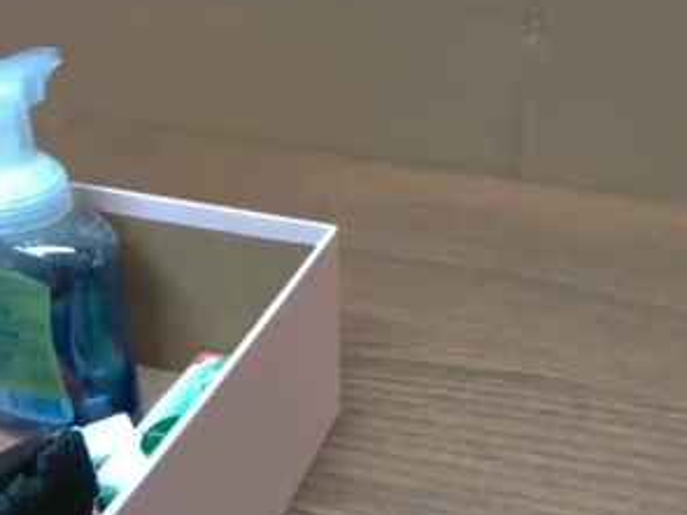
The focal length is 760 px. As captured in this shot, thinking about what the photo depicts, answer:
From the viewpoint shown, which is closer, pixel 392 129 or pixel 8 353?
pixel 8 353

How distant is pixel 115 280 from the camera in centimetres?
34.7

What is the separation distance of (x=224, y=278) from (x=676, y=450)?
0.757 ft

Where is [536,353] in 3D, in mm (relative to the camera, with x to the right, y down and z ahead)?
(110, 54, 422)

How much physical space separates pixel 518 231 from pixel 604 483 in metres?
0.241

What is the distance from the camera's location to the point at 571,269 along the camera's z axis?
0.499m

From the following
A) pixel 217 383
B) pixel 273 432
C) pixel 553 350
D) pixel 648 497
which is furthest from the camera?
pixel 553 350

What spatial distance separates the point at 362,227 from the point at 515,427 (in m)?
0.222

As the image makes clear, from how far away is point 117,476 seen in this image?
31.9cm

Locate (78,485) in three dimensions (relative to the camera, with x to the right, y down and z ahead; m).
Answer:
(-0.033, 0.028, 0.101)

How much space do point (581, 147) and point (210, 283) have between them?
13.57 inches

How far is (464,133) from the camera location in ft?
2.029

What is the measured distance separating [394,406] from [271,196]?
25.9 centimetres

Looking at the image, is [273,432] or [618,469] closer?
[273,432]

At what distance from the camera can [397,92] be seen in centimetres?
62.3

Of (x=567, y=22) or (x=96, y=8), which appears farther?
(x=96, y=8)

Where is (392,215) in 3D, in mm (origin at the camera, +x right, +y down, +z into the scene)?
(39, -32, 571)

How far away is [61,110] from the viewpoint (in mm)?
767

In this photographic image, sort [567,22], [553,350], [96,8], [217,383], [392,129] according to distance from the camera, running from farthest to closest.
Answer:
[96,8] > [392,129] > [567,22] > [553,350] > [217,383]

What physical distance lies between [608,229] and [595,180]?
6.6 cm

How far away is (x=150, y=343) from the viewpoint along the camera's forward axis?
0.409 meters

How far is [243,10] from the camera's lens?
64.0 cm

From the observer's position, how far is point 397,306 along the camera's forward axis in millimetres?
465
